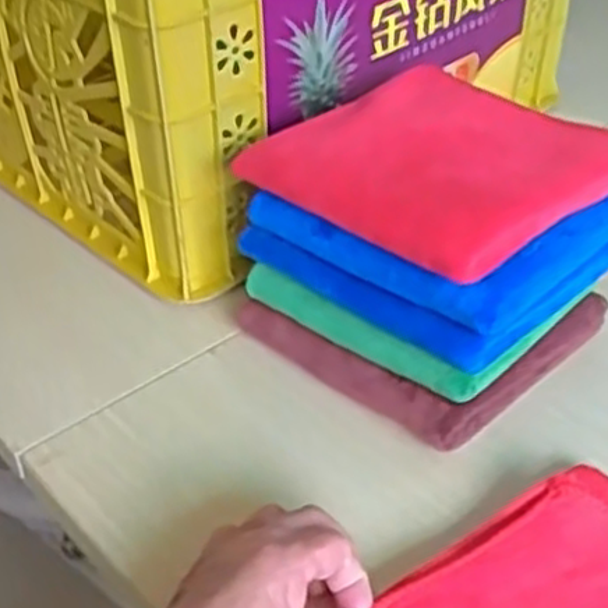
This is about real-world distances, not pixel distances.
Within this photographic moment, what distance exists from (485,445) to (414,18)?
320mm

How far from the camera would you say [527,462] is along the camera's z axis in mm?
520

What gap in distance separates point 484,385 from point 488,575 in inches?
4.32

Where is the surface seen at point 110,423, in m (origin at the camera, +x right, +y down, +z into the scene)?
(-0.117, 0.072, 0.562)

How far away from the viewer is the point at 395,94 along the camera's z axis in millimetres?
588

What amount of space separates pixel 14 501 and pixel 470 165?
1.020 meters

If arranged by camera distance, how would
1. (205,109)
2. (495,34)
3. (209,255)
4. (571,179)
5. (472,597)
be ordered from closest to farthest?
1. (472,597)
2. (571,179)
3. (205,109)
4. (209,255)
5. (495,34)

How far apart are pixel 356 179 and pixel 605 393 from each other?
0.662ft

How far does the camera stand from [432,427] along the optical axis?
0.509 m

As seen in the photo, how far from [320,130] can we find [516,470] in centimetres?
22.3

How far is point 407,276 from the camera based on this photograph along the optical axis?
0.488m

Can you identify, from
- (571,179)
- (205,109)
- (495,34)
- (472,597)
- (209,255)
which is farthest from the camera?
(495,34)

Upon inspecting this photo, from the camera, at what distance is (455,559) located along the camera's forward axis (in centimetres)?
44.7

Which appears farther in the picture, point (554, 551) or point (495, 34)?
point (495, 34)

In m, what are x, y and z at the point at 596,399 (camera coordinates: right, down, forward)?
(0.173, 0.056, 0.556)

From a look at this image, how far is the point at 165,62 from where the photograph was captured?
1.778 ft

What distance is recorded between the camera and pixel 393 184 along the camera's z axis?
0.496 metres

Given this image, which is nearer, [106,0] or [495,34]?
[106,0]

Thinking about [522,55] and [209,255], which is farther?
[522,55]

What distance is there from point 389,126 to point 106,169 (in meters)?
0.222

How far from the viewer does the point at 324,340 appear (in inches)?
22.05

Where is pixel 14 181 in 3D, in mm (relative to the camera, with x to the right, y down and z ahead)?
(-242, -102, 771)

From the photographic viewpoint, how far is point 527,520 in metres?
0.464
